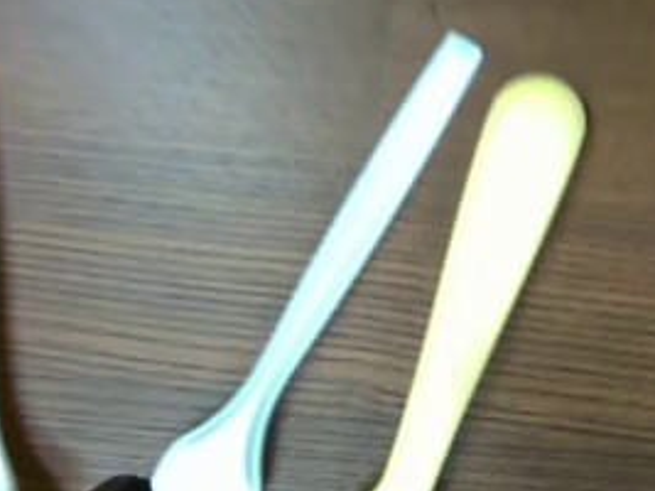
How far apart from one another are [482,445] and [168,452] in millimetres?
81

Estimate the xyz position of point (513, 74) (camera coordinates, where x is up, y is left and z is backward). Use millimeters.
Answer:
(40, -44, -183)

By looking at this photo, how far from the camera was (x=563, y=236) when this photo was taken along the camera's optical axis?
184mm

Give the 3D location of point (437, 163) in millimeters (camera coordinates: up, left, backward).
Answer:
(20, -27, -189)

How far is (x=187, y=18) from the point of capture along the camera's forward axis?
19.9 cm

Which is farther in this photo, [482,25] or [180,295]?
[180,295]

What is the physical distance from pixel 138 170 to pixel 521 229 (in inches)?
3.77

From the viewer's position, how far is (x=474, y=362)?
0.620ft

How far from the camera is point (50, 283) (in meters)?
0.216

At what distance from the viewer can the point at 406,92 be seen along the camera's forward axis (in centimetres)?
18.9

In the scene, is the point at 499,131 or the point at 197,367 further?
the point at 197,367

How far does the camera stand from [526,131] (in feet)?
0.594

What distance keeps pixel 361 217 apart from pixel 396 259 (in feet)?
0.043

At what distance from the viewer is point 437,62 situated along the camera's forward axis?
186 millimetres

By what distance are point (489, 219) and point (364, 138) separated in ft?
0.118

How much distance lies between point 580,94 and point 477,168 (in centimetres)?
3.0

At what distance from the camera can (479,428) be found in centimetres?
19.4

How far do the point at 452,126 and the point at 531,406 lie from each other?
0.232 ft

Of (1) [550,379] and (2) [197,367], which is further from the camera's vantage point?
(2) [197,367]

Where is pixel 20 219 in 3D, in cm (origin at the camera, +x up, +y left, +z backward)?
(0.7, 7.6, -21.6)

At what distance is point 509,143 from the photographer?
18.2cm
